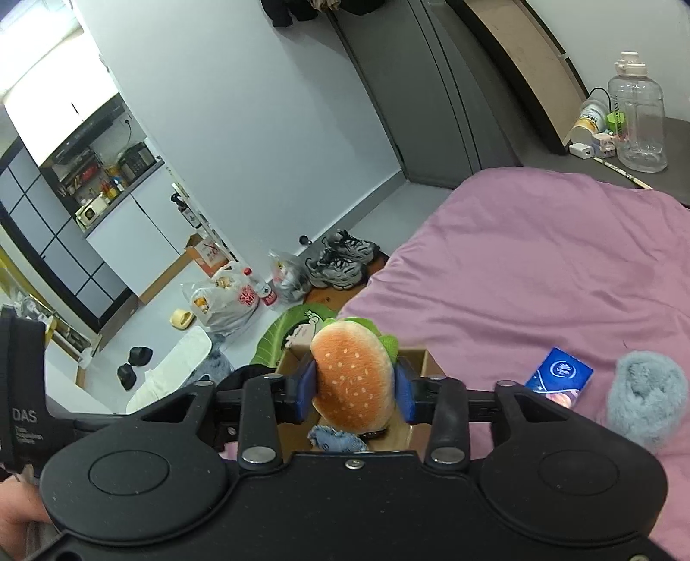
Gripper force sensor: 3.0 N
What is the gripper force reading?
The gripper force reading is 3.0 N.
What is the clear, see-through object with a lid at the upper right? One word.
Bottle
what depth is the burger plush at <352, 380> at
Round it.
It's about 12 cm away.
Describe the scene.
A black two-jawed gripper holds a soft plush above an open cardboard box, beside a surface covered in pink fabric. Shoes and plastic bags sit on the floor nearby. A kitchen area with white cabinets is in the background on the left.
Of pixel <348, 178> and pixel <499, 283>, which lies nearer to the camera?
I'd say pixel <499, 283>.
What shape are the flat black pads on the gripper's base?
They are round.
